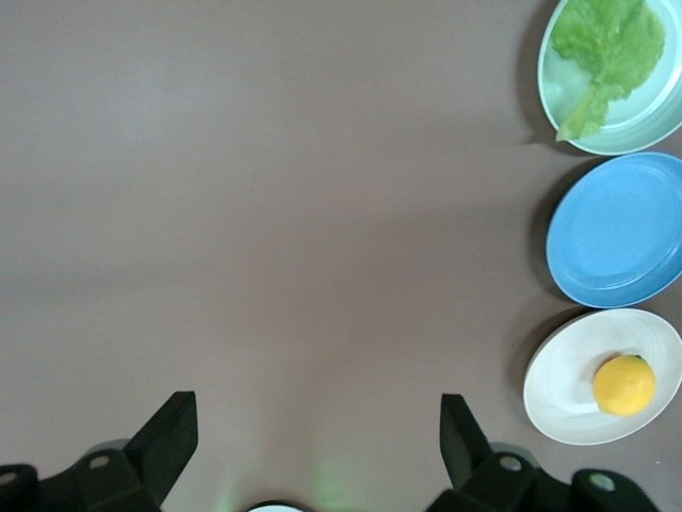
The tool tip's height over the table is 35.6 centimeters.
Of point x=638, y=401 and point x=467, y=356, point x=467, y=356 is lower.
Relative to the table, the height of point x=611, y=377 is 3.9 centimeters.
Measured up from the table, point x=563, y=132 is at 2.8 centimeters.
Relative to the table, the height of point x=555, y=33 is 1.7 centimeters.
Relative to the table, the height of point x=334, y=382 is 0.0 centimeters.
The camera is 48.9 centimeters above the table.
